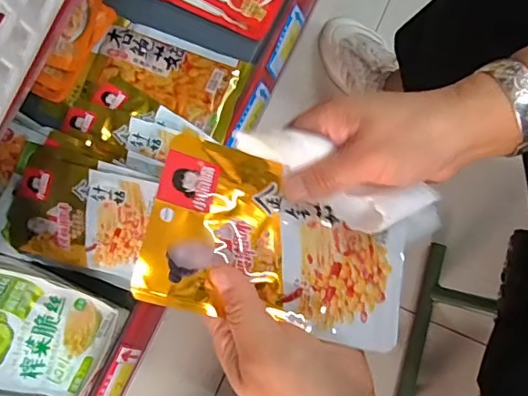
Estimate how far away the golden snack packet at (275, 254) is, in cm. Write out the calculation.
Endpoints: (149, 214), (402, 269)
Real span ≈ 15.6 cm
Span in the image = √((402 − 149)² + (269 − 214)²) = 259 px
Focal length ≈ 520 px
Distance from the camera = focal length × real span ÷ span in the image = 520 × 15.6 ÷ 259 = 31.3 cm
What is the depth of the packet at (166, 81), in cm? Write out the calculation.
Endpoints: (93, 55), (236, 103)
Real span ≈ 17.3 cm
Span in the image = √((236 − 93)² + (103 − 55)²) = 151 px
Distance from the camera = focal length × real span ÷ span in the image = 520 × 17.3 ÷ 151 = 59.6 cm
